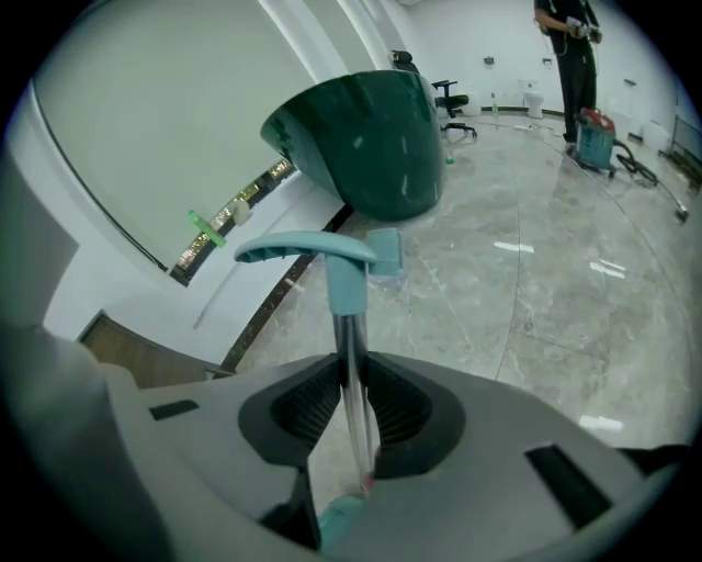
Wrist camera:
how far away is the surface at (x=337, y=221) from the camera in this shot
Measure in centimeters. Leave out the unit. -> 112
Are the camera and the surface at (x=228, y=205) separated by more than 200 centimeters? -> no
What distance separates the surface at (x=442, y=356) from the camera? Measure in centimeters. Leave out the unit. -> 45
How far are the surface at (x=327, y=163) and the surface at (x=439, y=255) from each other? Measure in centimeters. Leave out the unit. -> 60
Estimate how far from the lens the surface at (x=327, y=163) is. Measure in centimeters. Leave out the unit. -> 58
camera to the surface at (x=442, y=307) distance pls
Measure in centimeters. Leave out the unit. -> 54
